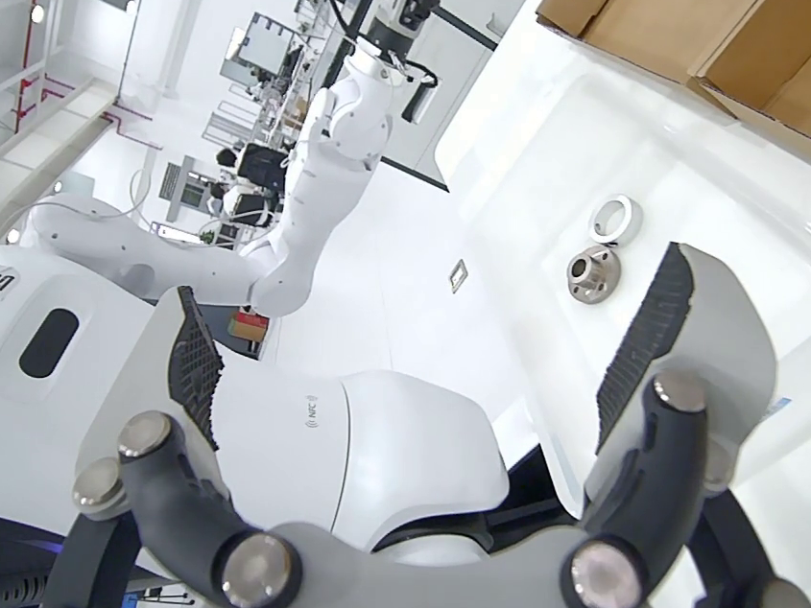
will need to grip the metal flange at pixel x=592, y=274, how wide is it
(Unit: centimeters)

~5.6 cm

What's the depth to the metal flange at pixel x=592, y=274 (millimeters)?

~413 mm

